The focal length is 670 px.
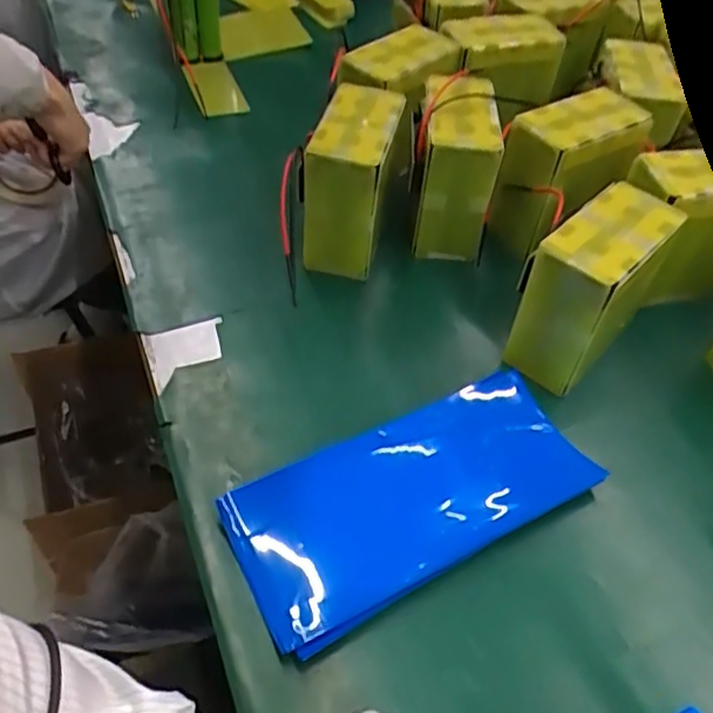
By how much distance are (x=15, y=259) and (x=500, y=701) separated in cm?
83.1

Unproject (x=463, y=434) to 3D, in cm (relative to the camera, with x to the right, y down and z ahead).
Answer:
(8.6, 6.3, 53.7)

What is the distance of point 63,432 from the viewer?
1.096m

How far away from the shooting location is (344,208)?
25.56 inches

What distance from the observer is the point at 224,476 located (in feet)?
1.815

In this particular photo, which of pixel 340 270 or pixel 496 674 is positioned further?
pixel 340 270

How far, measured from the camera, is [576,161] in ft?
2.207

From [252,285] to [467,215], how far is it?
0.779 ft

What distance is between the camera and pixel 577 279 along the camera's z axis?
1.799 feet

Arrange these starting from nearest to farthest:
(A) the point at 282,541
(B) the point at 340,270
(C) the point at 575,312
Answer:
(A) the point at 282,541, (C) the point at 575,312, (B) the point at 340,270

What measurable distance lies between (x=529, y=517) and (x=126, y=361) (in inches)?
29.69

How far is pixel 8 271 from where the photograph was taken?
94.2cm

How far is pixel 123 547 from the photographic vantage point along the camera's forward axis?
0.898 m

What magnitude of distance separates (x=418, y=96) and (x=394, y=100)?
8.8 cm

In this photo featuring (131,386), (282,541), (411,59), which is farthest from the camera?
(131,386)

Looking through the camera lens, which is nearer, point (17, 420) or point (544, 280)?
point (544, 280)

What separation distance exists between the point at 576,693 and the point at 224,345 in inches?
16.76

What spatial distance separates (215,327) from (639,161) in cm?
45.0

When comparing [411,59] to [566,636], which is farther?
[411,59]

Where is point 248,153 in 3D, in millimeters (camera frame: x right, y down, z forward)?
(-144, -271, 889)

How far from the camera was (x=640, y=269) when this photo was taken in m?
0.559

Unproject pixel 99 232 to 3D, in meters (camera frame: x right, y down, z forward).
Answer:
(-0.361, -0.173, 0.937)

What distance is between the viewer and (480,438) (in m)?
0.538
